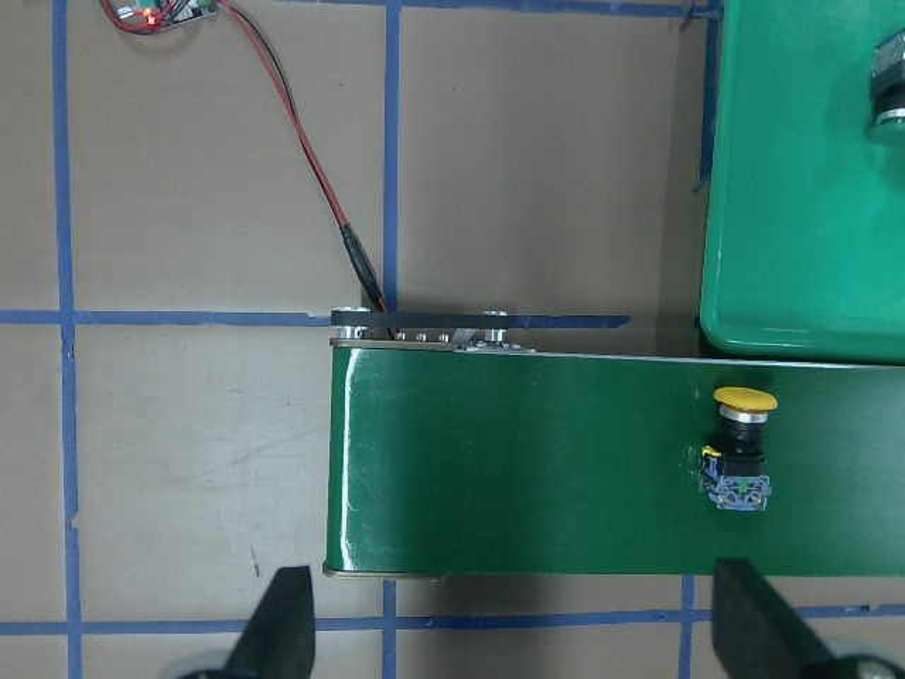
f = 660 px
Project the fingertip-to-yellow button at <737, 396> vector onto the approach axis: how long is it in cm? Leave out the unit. 28.0
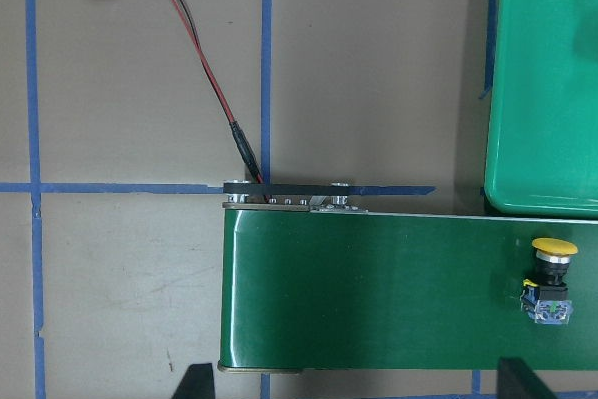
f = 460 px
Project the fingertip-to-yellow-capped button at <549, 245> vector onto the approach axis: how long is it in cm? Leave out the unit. 28.4
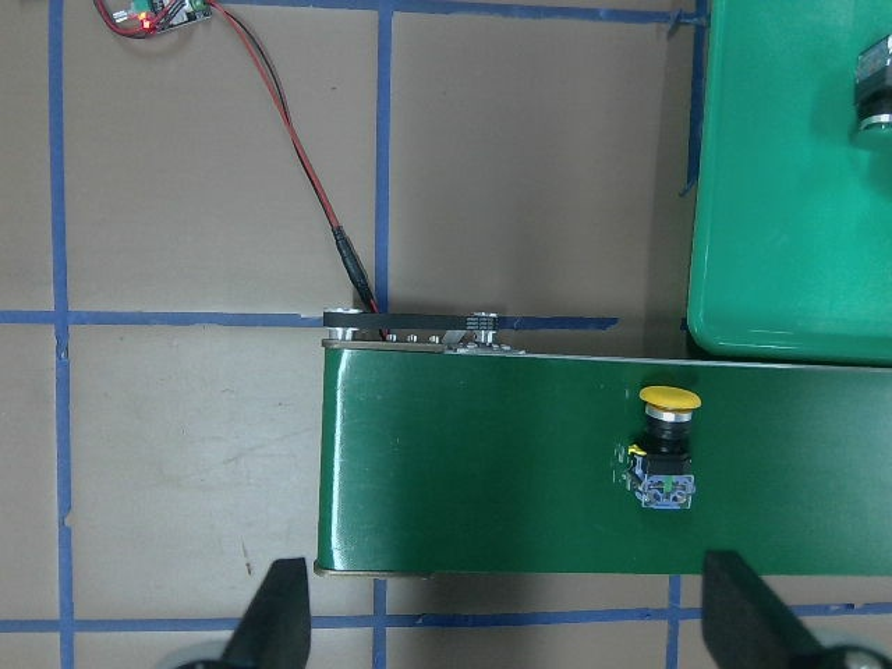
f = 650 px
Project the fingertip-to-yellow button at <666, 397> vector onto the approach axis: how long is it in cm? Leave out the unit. 27.0
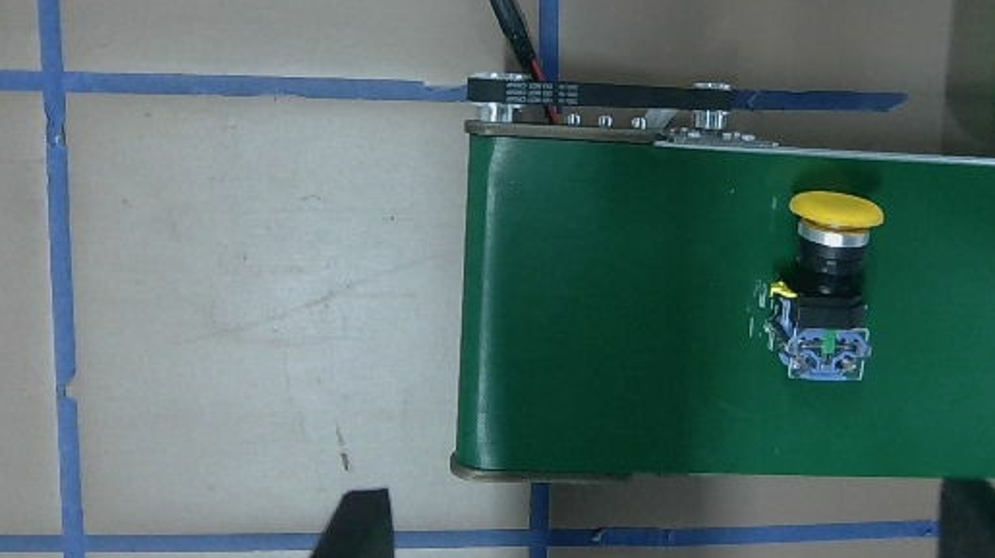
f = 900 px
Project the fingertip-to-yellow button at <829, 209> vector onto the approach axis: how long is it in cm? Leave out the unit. 23.1
